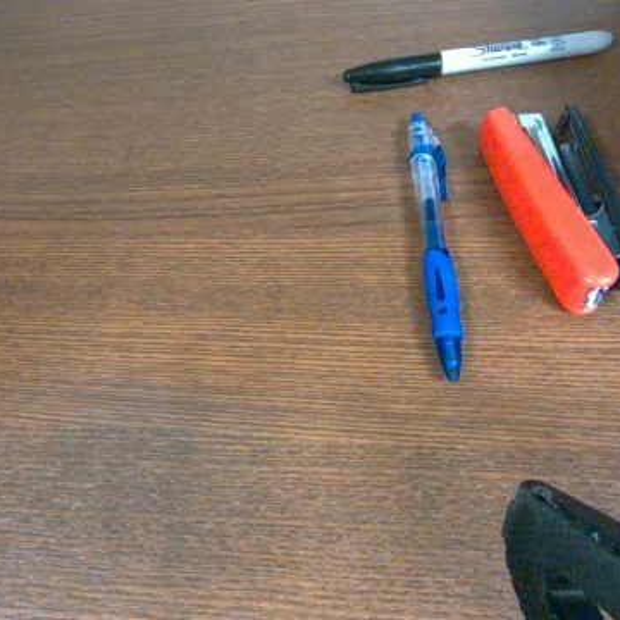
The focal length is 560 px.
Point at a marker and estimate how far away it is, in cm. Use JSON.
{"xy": [402, 71], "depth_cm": 29.6}
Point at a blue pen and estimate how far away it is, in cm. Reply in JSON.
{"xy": [429, 155], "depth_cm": 25.9}
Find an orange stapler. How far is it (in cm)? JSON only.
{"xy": [574, 257], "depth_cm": 20.5}
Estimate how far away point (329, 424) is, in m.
0.208
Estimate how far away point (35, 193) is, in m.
0.301
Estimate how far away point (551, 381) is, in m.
0.204
